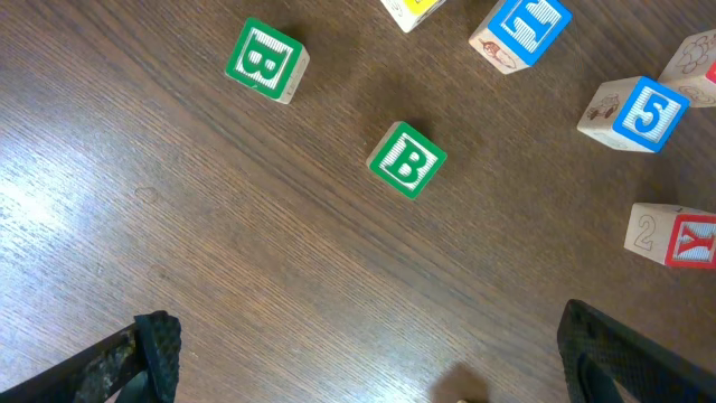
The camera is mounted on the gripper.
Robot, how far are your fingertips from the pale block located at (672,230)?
20.3 cm
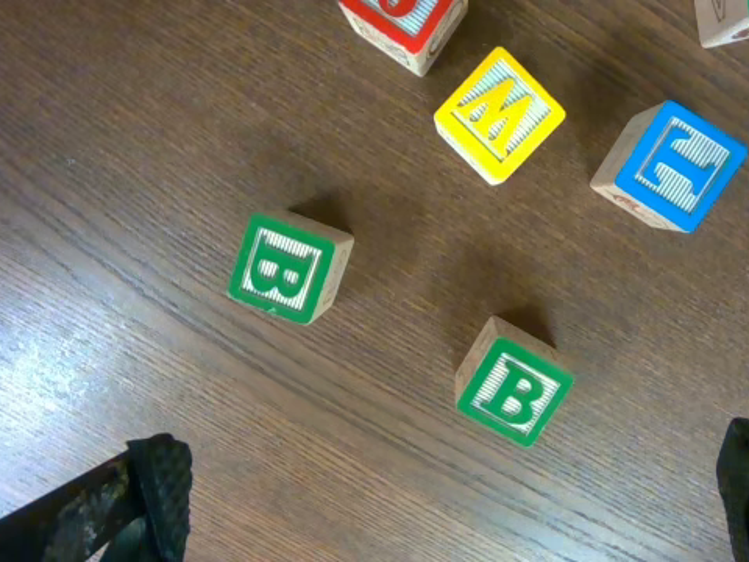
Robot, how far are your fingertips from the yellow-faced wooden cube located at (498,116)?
10.4 cm
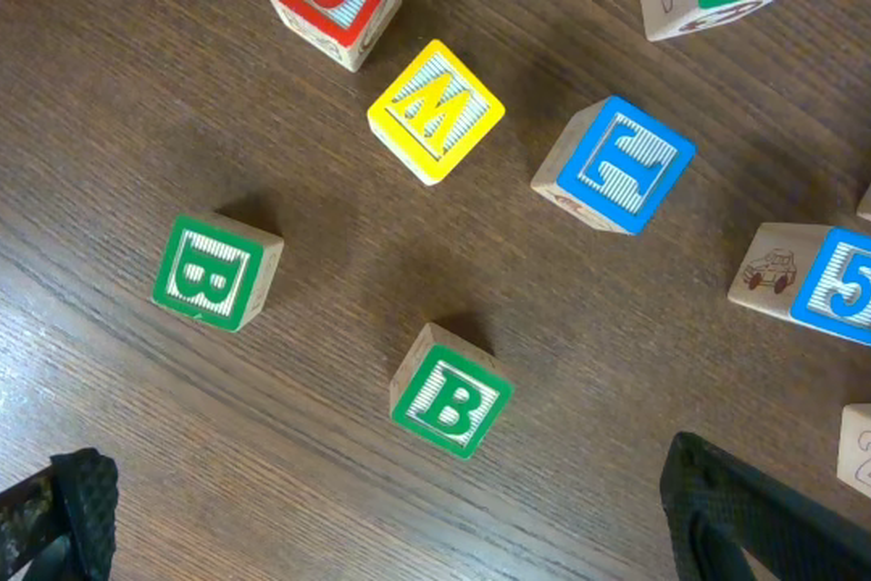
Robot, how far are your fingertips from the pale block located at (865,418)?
19.8 cm
